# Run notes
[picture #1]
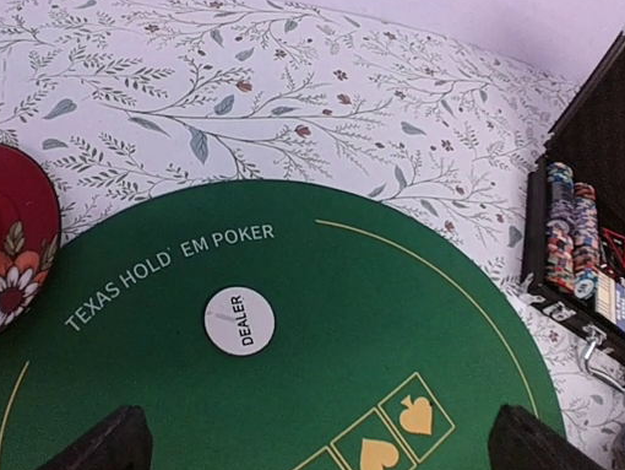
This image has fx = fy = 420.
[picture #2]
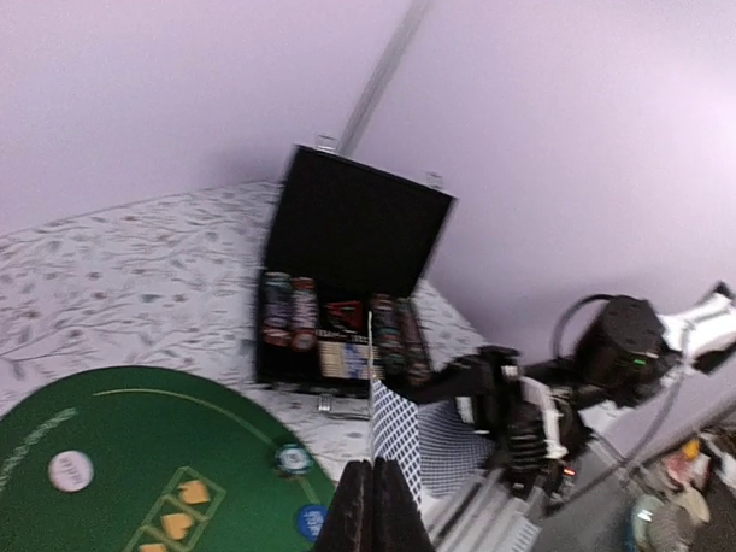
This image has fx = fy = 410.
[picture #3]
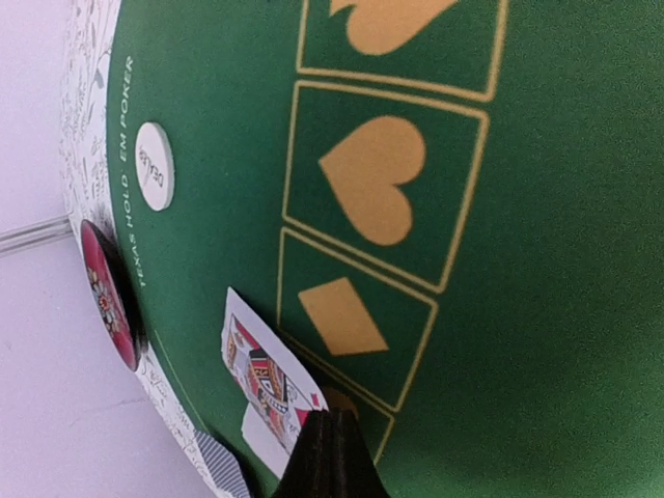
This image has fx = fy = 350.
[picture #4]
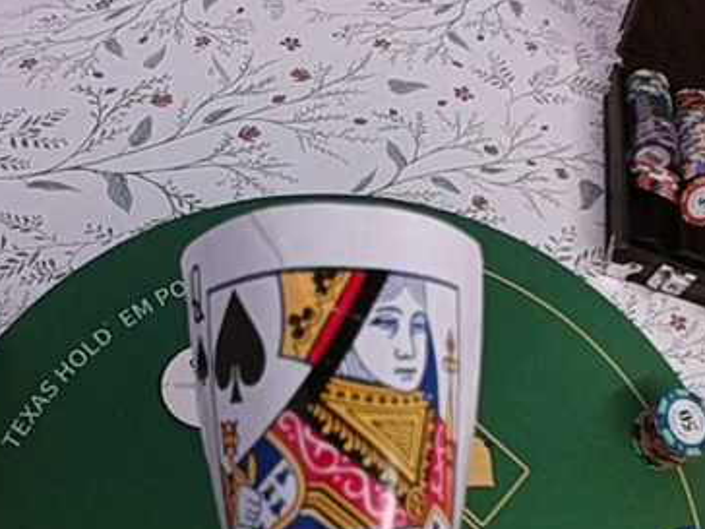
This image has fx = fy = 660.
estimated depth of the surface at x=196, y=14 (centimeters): 52
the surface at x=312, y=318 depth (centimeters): 8
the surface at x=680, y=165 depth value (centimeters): 46
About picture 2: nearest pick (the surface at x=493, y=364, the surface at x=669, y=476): surface at x=493, y=364
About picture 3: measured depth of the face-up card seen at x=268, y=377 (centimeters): 13
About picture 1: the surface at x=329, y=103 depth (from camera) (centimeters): 41
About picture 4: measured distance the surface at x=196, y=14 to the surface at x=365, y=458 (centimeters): 52
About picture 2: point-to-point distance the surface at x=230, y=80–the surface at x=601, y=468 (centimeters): 104
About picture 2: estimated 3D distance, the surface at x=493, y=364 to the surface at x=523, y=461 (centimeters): 10
